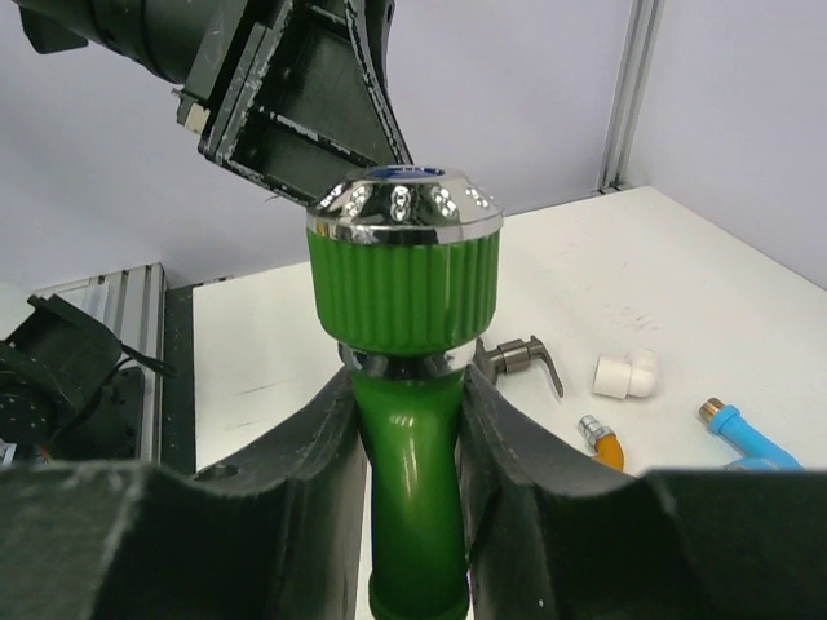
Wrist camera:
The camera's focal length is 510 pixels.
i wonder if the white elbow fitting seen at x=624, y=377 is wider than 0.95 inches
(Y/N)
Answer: Y
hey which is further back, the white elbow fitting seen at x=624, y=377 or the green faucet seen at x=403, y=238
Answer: The white elbow fitting
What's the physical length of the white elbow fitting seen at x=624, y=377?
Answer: 2.2 inches
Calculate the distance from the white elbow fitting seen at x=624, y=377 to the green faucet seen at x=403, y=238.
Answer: 16.3 inches
